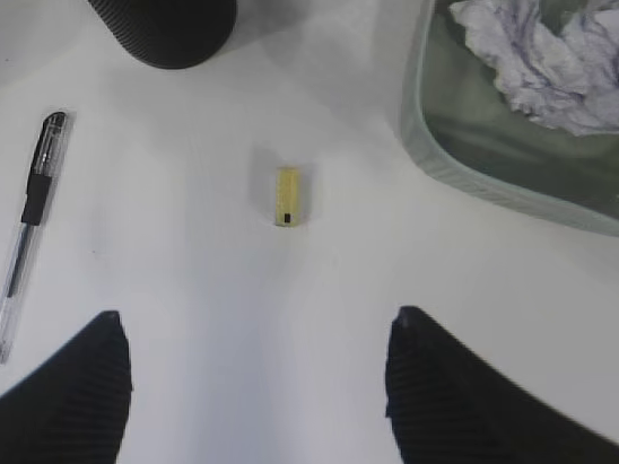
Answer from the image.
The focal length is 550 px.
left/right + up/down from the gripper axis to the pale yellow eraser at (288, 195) It's 2.2 centimetres right and 4.6 centimetres down in the gripper's frame.
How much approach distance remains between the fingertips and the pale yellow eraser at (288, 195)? About 17.9 centimetres, forward only.
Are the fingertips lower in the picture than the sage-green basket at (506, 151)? Yes.
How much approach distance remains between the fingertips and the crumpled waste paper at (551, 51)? About 19.4 centimetres, forward only.
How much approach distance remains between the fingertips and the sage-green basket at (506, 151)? About 20.0 centimetres, forward only.
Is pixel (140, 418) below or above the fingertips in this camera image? In the camera image, pixel (140, 418) is below the fingertips.
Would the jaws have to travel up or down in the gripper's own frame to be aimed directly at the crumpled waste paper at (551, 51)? You'd move up.
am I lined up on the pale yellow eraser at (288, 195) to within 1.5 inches no
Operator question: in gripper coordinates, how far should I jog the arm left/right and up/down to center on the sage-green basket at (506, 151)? The sideways and vertical offset from the gripper's axis to the sage-green basket at (506, 151) is 14.8 centimetres right and 2.9 centimetres down.
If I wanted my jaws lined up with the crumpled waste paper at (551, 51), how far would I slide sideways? Looks like 15.8 centimetres right.
